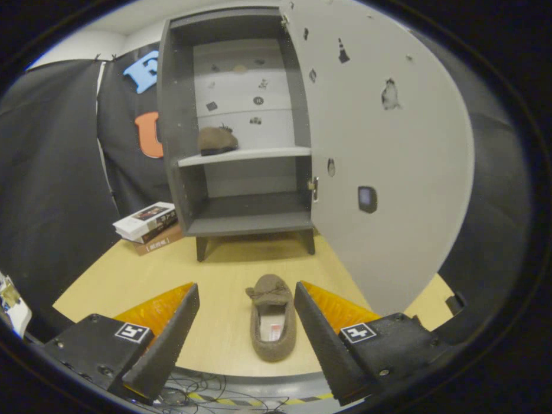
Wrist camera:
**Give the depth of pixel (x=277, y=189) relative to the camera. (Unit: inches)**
About 29.6 inches.

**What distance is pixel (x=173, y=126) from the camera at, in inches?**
About 15.6 inches.

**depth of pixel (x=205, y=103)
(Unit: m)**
About 0.569 metres.

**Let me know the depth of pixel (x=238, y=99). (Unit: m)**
About 0.584 metres.

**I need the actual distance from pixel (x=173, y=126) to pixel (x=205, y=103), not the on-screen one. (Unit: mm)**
About 266 millimetres.

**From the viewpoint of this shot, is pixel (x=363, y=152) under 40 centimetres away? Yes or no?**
Yes.

